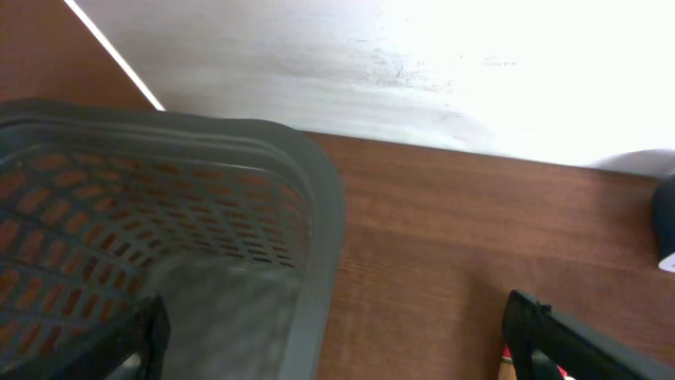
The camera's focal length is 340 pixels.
Input: How far forward of the tool tip is the grey basket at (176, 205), along the tool axis?
Output: About 217 mm along the axis.
Input: Give me the side offset to the grey basket, measured from the fingertips.
Output: Should be 155 mm to the left.
